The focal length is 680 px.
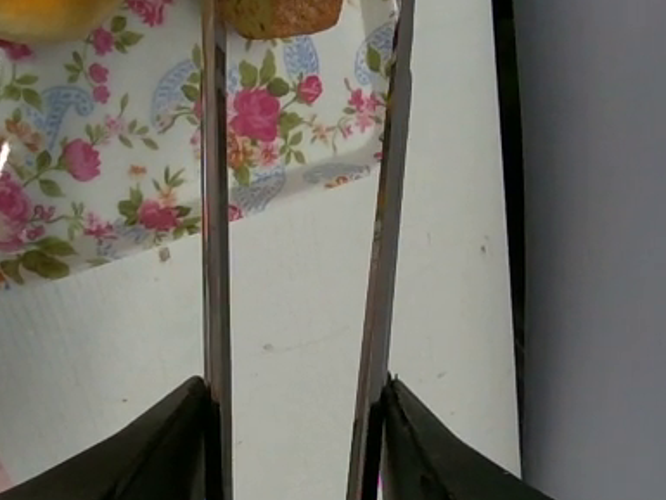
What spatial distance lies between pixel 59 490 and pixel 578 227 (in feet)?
1.245

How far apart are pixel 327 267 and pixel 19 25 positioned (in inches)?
7.14

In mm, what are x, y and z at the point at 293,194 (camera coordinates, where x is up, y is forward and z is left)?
(24, 304, 18)

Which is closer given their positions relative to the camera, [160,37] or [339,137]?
[160,37]

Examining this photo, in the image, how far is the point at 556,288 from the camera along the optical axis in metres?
0.435

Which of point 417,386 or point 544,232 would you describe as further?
point 544,232

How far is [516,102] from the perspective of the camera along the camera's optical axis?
1.353 ft

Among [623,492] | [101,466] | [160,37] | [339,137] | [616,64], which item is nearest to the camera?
[101,466]

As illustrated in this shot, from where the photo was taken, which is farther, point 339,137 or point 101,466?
point 339,137

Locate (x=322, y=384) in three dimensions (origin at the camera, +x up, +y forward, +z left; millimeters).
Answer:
(-72, 357, 6)

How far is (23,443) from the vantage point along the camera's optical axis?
0.265m

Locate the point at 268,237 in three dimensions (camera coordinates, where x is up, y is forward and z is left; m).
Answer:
(0.005, 0.320, 0.030)

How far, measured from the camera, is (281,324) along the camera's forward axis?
33.4cm

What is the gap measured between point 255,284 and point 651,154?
21.6cm

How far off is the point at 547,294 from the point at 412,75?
177mm

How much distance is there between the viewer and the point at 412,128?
36.2 cm

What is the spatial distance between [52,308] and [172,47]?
113mm

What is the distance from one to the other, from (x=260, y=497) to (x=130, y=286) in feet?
0.454

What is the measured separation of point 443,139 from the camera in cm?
37.7

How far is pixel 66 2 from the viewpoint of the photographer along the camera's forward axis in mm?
213

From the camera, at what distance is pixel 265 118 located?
0.305 m

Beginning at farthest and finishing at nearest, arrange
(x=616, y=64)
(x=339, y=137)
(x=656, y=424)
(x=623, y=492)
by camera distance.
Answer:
(x=623, y=492)
(x=656, y=424)
(x=616, y=64)
(x=339, y=137)

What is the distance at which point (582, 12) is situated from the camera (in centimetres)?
37.0
